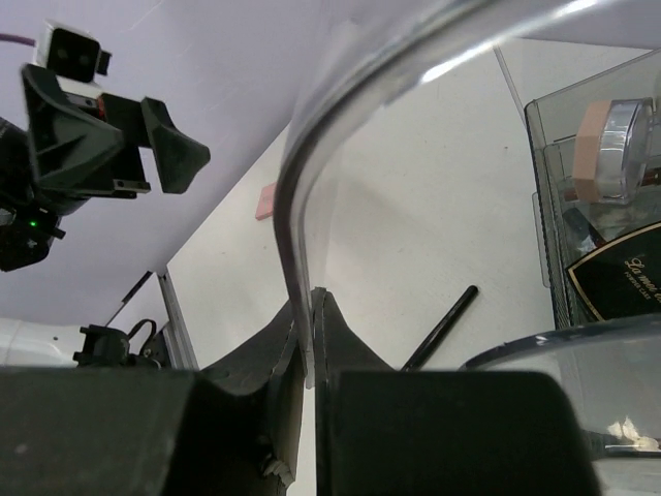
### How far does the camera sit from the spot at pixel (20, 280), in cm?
~81.0 centimeters

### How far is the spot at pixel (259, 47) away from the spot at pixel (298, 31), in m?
~0.091 meters

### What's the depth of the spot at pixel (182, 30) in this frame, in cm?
~73.5 centimeters

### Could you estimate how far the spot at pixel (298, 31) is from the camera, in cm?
~83.1 centimeters

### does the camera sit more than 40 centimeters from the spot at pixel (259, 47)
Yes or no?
yes

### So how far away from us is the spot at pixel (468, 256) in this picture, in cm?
~45.7 centimeters

